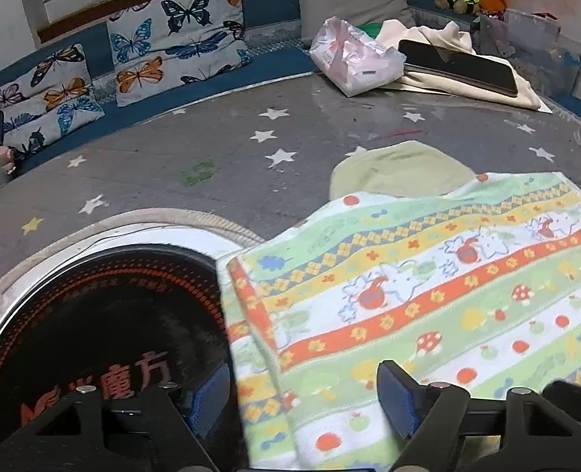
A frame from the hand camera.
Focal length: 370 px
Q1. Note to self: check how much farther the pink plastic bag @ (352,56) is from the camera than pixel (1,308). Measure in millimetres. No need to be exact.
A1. Estimated 147 mm.

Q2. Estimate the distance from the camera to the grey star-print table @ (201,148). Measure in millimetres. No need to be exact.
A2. 350 mm from the camera.

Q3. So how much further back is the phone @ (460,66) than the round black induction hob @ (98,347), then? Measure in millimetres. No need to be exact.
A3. 213 mm behind.

